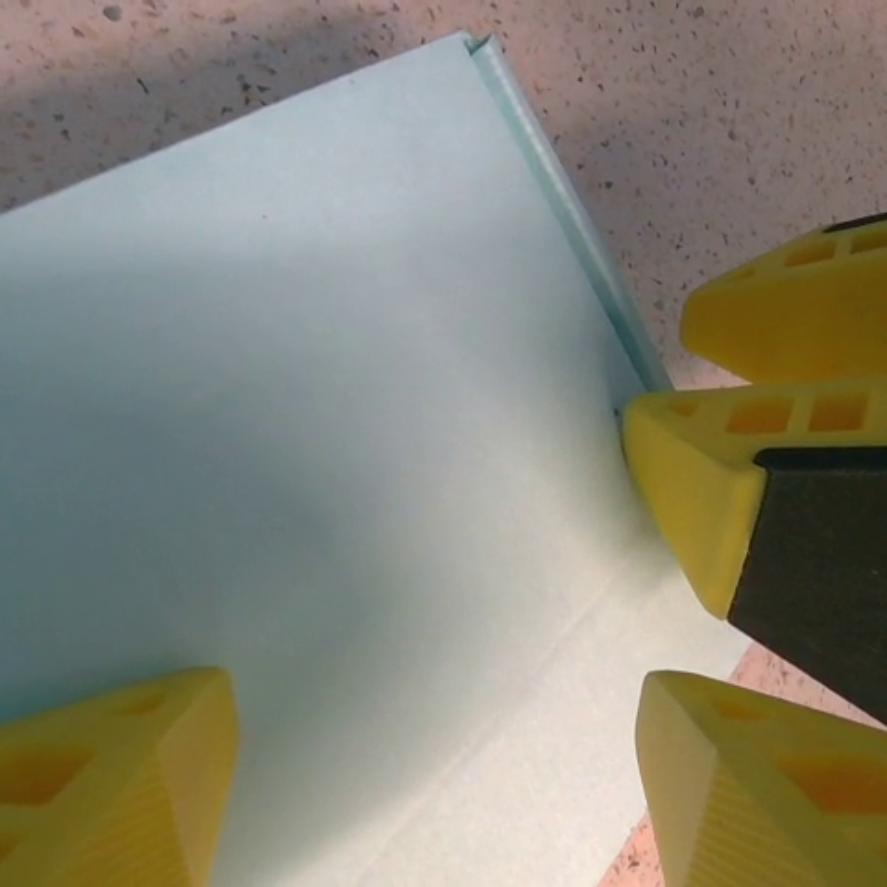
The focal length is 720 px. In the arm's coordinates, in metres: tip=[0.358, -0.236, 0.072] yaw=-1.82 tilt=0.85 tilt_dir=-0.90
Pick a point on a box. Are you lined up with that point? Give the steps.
Box: at (259, 407)
Spot straight below the gripper: (370, 688)
Error right in the image ≈ -0.019 m
Error up in the image ≈ 0.039 m
Image right, in the arm's axes = (cos(yaw), sin(yaw)) = (cos(-1.82), sin(-1.82)) = (-0.247, -0.969)
Image up, in the arm's axes = (-sin(yaw), cos(yaw)) = (0.969, -0.247)
Move = error right * image right + error up * image up = -0.019 * (-0.247, -0.969) + 0.039 * (0.969, -0.247) = (0.042, 0.009) m
Goal = tip + move = (0.358, -0.236) + (0.042, 0.009) = (0.400, -0.227) m
Length of the move = sqrt(0.042^2 + 0.009^2) = 0.043 m
Lined up (within 0.02 m)? 0.043 >= 0.02, so no
